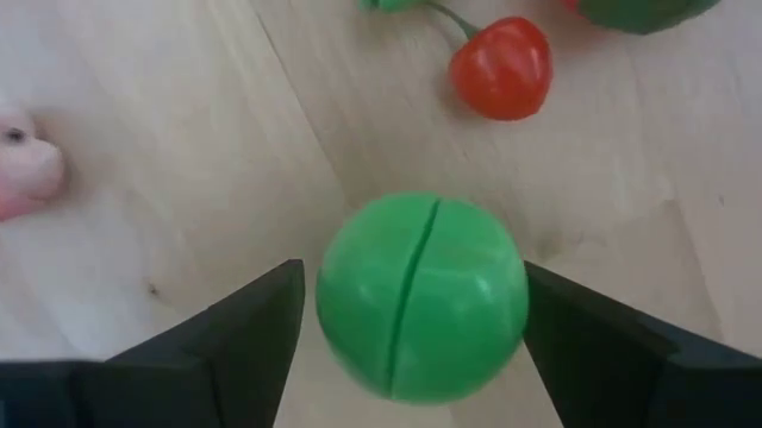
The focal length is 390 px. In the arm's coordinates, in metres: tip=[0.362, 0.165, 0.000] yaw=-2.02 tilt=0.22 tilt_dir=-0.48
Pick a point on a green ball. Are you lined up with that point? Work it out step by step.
Green ball: at (419, 295)
Spot straight below the gripper: (417, 276)
Error right in the image ~ -0.003 m
Error up in the image ~ 0.005 m, after correcting for the viewing angle (in raw pixels, the point is below the landing spot)
Image right, in the arm's axes = (cos(yaw), sin(yaw)) = (cos(-2.02), sin(-2.02)) = (-0.434, -0.901)
Image up, in the arm's axes = (-sin(yaw), cos(yaw)) = (0.901, -0.434)
Move = error right * image right + error up * image up = -0.003 * (-0.434, -0.901) + 0.005 * (0.901, -0.434) = (0.006, 0.001) m
New position = tip + move = (0.362, 0.165) + (0.006, 0.001) = (0.368, 0.166) m
Distance to move = sqrt(0.006**2 + 0.001**2) = 0.006 m
Lined up (within 0.02 m)? 0.006 < 0.02, so yes
